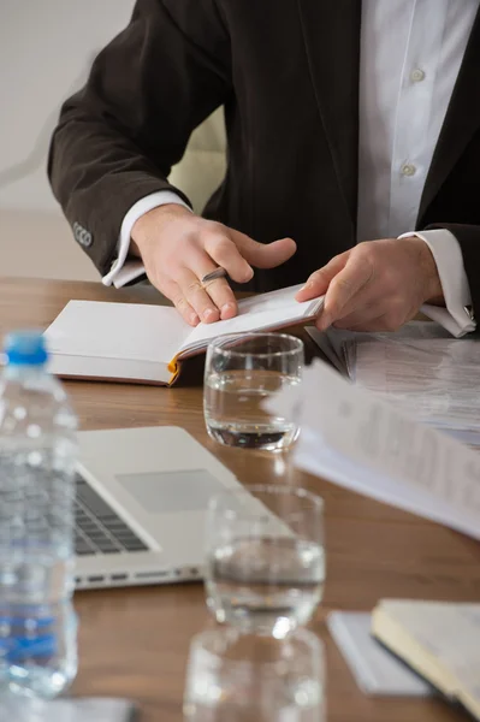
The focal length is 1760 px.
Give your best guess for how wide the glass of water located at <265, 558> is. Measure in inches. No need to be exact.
Around 3 in, I'd say.
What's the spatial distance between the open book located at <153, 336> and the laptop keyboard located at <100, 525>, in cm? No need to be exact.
Approximately 51 cm.
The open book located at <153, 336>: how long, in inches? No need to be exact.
Roughly 11 in at its longest.
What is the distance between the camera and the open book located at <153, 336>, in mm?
It's about 1836 mm away.
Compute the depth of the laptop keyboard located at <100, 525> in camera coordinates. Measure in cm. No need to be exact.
About 135 cm from the camera.
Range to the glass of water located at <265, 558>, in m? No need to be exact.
The camera is 1.23 m from the glass of water located at <265, 558>.
